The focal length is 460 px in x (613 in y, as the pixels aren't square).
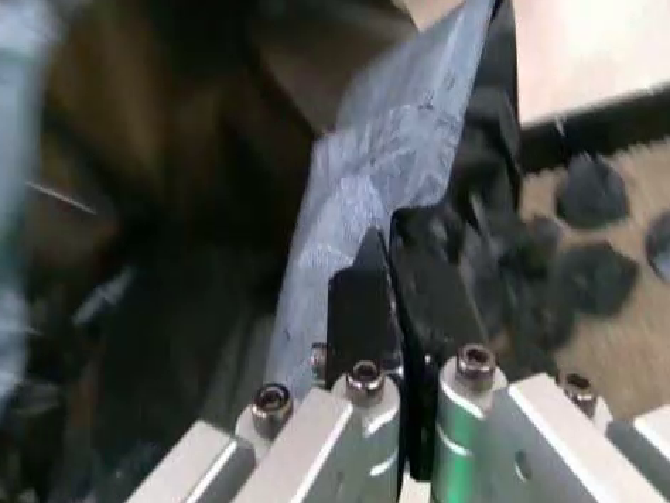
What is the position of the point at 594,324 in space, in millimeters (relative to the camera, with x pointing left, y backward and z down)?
(-230, -403, 48)

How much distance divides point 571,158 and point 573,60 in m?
0.089

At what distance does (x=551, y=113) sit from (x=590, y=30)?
0.072 metres

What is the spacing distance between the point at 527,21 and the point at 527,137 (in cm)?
10.2

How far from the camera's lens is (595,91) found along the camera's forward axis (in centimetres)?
44.3

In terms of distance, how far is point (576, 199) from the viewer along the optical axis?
468 millimetres

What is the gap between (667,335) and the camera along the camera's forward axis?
374mm

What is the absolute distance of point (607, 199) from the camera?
0.452 m

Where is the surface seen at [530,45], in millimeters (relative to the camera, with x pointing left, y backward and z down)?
(-184, -427, -145)

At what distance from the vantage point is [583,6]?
15.65 inches

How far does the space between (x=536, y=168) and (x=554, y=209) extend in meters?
0.043

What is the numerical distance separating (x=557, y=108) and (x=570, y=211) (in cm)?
8.0

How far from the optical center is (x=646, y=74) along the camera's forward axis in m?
0.425

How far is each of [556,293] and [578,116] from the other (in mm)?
142

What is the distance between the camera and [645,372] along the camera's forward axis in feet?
1.207

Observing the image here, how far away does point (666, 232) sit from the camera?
412 millimetres

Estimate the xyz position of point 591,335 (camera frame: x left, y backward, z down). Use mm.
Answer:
(-226, -399, 55)

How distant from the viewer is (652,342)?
1.236ft
